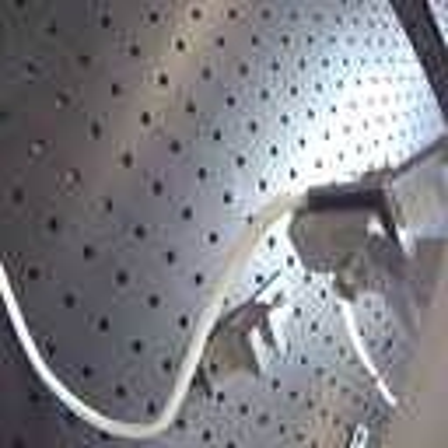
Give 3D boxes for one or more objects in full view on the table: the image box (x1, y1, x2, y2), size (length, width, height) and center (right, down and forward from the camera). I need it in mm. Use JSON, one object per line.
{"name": "metal bracket", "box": [203, 273, 294, 396], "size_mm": [90, 33, 28], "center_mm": [26, 61, 265]}

